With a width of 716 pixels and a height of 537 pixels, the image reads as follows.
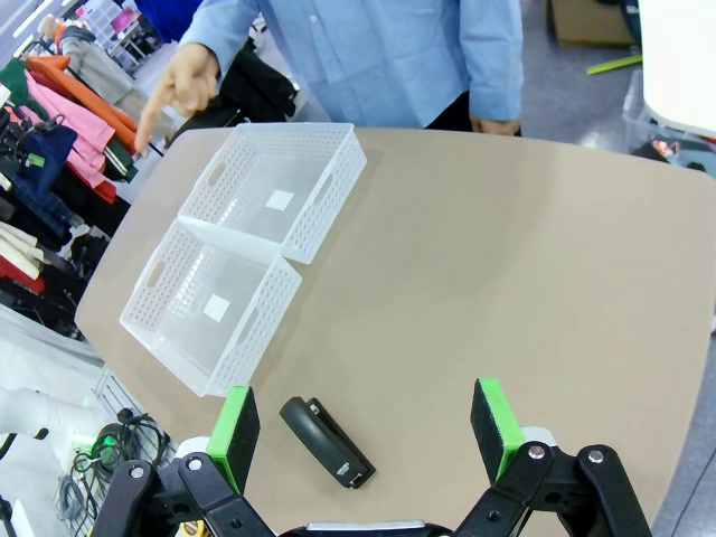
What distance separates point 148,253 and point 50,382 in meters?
1.45

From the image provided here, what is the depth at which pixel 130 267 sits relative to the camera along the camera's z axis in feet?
2.70

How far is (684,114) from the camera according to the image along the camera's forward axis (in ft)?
1.33

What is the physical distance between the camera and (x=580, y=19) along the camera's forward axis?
5.080 ft

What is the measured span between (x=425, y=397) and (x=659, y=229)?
32.9 centimetres

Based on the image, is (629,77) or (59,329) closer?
(629,77)

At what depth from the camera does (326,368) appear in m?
0.49

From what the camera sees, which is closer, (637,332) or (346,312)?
(637,332)

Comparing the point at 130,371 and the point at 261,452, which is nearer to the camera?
the point at 261,452

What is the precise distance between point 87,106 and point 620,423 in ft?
7.27

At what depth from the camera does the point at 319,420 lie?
0.42m

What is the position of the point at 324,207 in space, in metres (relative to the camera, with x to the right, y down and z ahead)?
(-0.047, -0.096, 0.562)

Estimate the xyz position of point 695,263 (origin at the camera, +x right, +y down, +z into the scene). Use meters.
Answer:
(0.367, -0.014, 0.334)

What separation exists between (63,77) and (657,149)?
2.39 meters

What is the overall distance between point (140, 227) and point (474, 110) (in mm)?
785

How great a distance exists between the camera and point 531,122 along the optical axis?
5.361ft

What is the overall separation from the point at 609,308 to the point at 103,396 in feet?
3.66

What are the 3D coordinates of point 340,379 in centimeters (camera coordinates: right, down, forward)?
(-2.1, 12.4, 47.3)

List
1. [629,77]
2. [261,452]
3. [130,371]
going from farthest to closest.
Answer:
[629,77] > [130,371] > [261,452]

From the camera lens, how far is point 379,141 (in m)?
0.63

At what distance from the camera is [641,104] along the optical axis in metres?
1.34

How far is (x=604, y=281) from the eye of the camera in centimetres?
38.1

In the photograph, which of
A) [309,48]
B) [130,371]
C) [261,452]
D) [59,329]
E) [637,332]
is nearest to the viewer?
[637,332]
